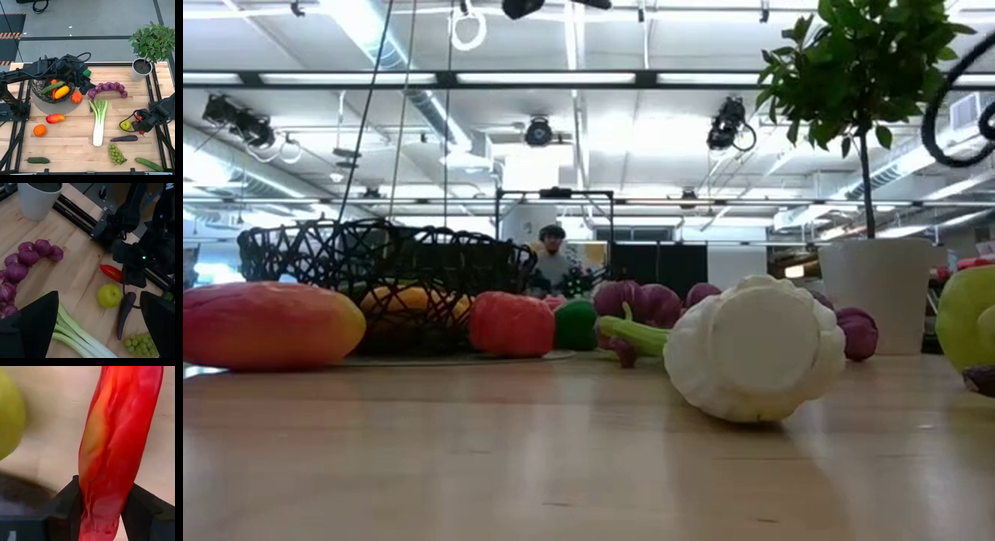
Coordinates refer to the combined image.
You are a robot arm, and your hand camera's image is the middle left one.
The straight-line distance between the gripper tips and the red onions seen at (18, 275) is 0.31 metres.
